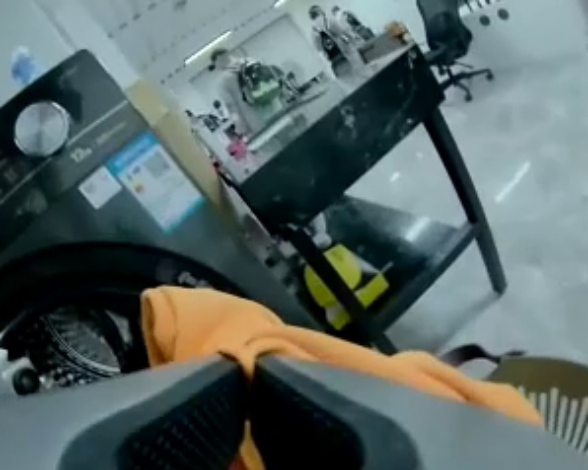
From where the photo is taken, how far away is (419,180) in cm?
189.4

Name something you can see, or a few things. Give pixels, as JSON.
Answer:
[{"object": "fabric", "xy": [212, 334]}]

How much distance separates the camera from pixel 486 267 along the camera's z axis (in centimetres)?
91.3

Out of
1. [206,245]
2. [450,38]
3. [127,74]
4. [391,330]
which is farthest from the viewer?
[450,38]

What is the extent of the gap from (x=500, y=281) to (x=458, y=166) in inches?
18.80

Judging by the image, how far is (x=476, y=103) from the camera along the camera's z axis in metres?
2.105

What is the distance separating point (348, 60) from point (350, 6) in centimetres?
195.2

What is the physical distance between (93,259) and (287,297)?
0.879 ft

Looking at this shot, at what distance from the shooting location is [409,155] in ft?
7.303

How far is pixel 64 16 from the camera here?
1.153 m

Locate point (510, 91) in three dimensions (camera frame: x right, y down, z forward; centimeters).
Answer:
(168.5, -104.4, 189.8)

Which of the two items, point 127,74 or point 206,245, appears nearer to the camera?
point 206,245

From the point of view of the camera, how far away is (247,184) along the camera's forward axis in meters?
0.527

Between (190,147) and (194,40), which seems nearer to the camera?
(190,147)

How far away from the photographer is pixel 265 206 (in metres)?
0.549

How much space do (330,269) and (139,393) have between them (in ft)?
1.992

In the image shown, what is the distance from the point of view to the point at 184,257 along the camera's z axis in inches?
13.71

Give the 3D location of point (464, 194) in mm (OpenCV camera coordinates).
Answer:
(466, -103, 761)
